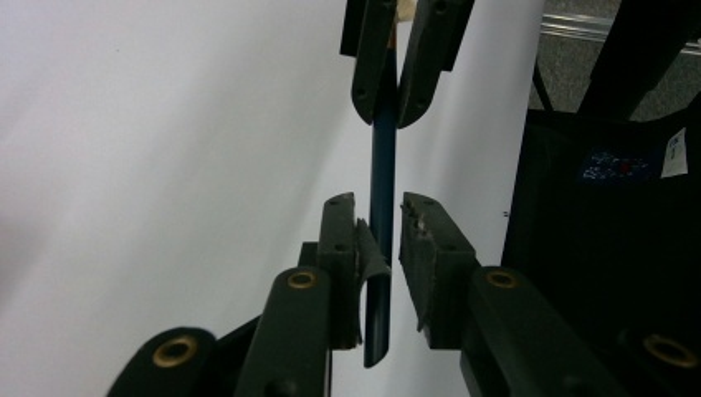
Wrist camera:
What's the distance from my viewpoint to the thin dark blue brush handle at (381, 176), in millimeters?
The camera is 97 mm from the thin dark blue brush handle at (381, 176).
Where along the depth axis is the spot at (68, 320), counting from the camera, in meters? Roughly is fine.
That's 0.18 m.
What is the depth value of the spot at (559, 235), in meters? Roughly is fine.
Depth: 0.21 m.
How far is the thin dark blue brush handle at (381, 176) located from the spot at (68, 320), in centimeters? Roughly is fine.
Roughly 19 cm in a straight line.
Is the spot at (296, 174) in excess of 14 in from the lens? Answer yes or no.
No
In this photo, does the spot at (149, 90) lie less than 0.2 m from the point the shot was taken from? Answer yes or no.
No
